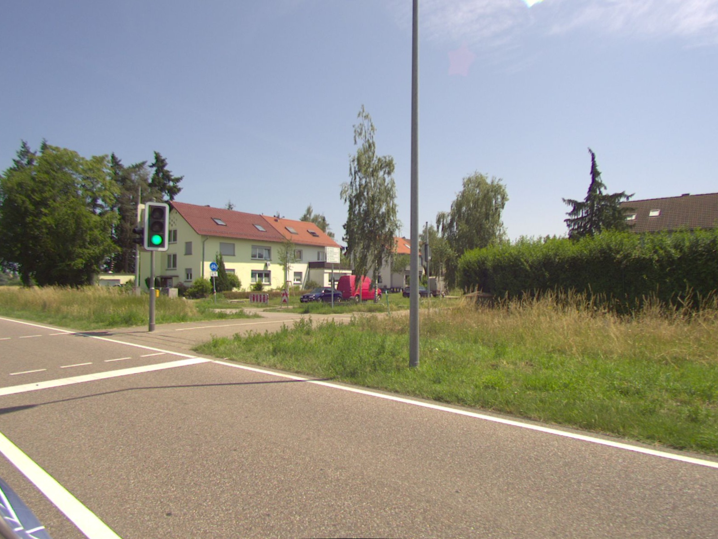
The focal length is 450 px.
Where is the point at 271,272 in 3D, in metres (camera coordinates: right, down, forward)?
(-10.33, 0.34, 52.71)

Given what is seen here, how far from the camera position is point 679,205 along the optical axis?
41951 millimetres

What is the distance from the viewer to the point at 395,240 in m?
26.3

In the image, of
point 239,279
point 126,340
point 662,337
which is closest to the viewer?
point 662,337

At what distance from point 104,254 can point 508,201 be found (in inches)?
1728

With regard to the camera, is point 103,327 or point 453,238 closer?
point 103,327

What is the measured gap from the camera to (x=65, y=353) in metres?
9.34

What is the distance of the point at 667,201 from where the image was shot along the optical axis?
43.2 meters

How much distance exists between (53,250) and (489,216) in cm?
4823

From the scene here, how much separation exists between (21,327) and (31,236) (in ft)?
144

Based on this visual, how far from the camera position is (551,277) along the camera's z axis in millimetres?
17350

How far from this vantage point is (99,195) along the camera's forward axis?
5885cm

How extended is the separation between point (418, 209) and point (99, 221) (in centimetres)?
6346

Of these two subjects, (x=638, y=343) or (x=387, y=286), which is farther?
(x=387, y=286)

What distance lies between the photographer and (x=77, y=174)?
2265 inches

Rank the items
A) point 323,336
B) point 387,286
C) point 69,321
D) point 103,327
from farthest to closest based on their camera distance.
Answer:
point 387,286, point 69,321, point 103,327, point 323,336

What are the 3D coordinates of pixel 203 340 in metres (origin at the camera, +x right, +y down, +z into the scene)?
(-4.00, 1.76, 11.46)

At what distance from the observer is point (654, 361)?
730 centimetres

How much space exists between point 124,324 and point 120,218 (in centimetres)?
6037

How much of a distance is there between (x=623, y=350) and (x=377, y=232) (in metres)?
19.3

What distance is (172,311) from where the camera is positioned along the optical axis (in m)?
18.0

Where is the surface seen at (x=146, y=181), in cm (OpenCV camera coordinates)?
(-3164, -1281, 6644)
